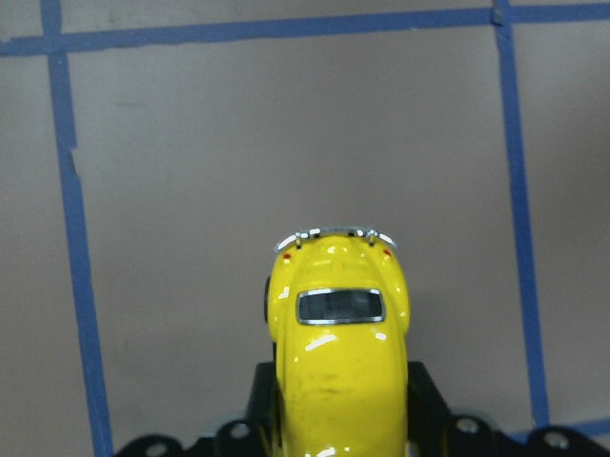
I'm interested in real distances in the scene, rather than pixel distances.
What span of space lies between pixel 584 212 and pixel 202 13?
238 millimetres

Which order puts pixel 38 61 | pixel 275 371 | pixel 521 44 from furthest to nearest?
pixel 521 44 → pixel 38 61 → pixel 275 371

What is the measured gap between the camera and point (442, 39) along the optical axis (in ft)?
0.795

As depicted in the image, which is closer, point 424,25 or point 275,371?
point 275,371

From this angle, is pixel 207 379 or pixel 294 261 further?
pixel 207 379

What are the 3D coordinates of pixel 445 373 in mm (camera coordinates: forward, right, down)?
(244, 75, 82)

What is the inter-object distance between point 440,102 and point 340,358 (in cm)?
16.5

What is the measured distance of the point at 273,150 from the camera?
0.235 metres

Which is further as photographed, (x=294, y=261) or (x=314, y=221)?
(x=314, y=221)

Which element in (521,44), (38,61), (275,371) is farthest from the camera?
(521,44)

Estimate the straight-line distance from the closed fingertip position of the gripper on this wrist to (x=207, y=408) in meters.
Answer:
0.106

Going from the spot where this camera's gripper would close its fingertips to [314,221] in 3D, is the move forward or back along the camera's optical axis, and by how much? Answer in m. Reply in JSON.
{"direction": "forward", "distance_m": 0.078}

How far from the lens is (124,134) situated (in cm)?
22.9

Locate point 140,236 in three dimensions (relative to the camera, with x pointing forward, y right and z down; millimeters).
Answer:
(230, -89, 6)

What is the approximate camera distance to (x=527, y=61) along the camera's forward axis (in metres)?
0.247

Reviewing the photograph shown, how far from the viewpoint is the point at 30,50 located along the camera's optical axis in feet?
0.737

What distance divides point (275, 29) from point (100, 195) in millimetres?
127

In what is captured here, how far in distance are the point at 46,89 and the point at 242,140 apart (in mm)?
103

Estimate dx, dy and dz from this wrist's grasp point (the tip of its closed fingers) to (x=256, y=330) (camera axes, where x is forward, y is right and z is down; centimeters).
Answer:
(7.6, -4.0, -0.4)

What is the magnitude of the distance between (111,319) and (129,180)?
0.240 ft

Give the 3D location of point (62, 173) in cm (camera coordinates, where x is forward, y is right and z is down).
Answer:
(22.7, -12.8, -2.7)

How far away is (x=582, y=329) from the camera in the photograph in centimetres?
25.1

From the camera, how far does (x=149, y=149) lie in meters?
0.230

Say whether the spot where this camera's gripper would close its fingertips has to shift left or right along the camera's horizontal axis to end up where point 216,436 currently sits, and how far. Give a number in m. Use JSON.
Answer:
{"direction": "left", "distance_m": 0.034}

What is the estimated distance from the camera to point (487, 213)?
0.246 m

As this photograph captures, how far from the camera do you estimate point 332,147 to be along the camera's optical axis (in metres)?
0.238

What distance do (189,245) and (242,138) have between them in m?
0.063
